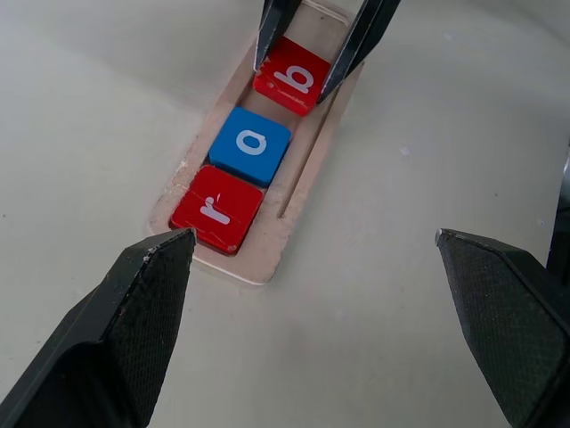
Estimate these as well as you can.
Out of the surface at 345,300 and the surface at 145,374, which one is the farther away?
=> the surface at 345,300
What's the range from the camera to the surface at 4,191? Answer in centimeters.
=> 14.4 centimetres
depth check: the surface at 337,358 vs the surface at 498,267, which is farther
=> the surface at 337,358
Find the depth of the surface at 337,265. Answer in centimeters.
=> 16.5 centimetres
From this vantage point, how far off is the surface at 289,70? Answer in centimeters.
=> 17.1 centimetres
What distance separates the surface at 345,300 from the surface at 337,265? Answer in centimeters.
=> 1.7 centimetres
